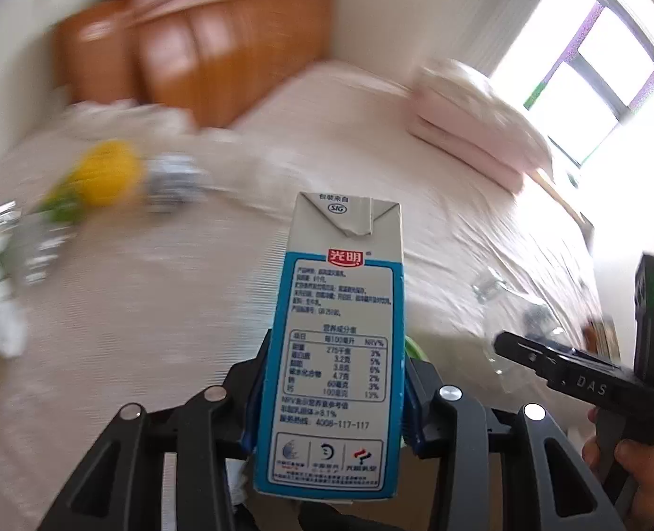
I'd like to know which is nearer the camera: point x=425, y=431 or point x=404, y=173. Tell me briefly.
=> The closer one is point x=425, y=431.
I'd like to know which is nearer the camera: point x=298, y=142 or point x=483, y=208. Tell me briefly.
=> The closer one is point x=298, y=142.
I'd like to know which is nearer the camera: point x=547, y=169 or point x=465, y=368. Tell me briefly.
=> The closer one is point x=465, y=368.
What's the as-the-crow-flies distance from point x=483, y=208 to point x=404, y=173? Tell me briefly.
=> approx 36.3cm
Give me the depth of point x=234, y=382. Tell me briefly.
=> 7.9cm.
